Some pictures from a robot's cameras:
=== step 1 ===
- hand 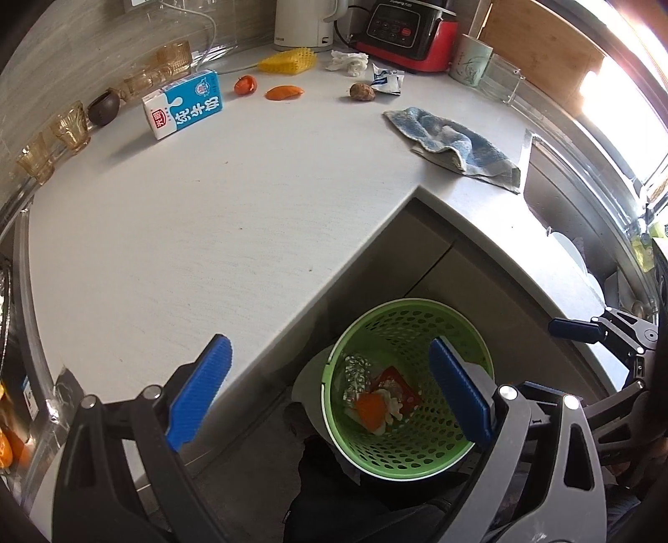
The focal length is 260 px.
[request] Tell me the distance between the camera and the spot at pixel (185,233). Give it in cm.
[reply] 20.0 centimetres
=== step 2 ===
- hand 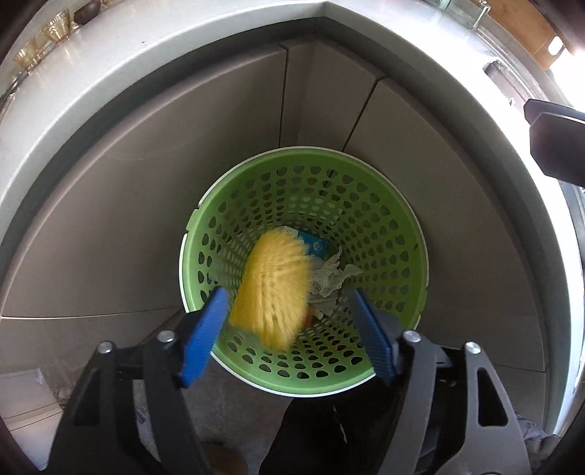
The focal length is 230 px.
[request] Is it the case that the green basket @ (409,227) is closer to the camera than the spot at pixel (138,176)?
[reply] no
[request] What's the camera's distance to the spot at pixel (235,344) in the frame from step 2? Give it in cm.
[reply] 22.9 centimetres
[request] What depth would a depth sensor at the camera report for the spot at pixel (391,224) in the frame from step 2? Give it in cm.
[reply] 26.5 centimetres
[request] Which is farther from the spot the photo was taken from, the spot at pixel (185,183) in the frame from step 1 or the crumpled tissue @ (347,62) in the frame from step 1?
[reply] the crumpled tissue @ (347,62) in the frame from step 1
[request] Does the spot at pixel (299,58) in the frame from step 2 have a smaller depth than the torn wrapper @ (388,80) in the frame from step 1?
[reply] yes
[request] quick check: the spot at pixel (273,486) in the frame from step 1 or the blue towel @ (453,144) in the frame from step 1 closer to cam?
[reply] the blue towel @ (453,144) in the frame from step 1
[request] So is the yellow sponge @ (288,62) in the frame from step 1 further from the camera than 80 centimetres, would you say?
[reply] no
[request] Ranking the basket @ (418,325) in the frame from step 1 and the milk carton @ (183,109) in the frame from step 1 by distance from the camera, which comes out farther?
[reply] the basket
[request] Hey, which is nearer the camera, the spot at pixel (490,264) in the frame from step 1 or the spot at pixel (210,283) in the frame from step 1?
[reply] the spot at pixel (210,283) in the frame from step 1
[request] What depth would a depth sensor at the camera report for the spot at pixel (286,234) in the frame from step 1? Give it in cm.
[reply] 20.8 centimetres
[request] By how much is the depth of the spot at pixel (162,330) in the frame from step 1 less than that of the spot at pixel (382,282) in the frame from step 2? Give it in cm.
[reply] 14.0 centimetres
